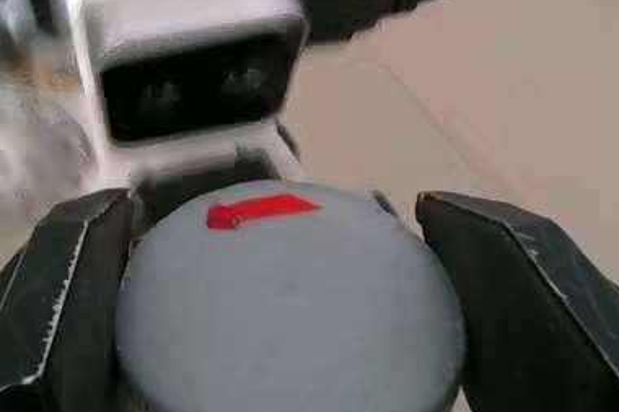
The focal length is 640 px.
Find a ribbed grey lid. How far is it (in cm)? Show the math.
Location: (287, 323)
Edges: (121, 291), (459, 370)
Apparent size = √((459 - 121)² + (370 - 291)²) = 347 px
Actual size ≈ 4.5 cm
Depth = focal length · actual size / apparent size = 640 · 4.5 / 347 = 8.3 cm
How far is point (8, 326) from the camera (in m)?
0.064
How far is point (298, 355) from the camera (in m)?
0.078
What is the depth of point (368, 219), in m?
0.097
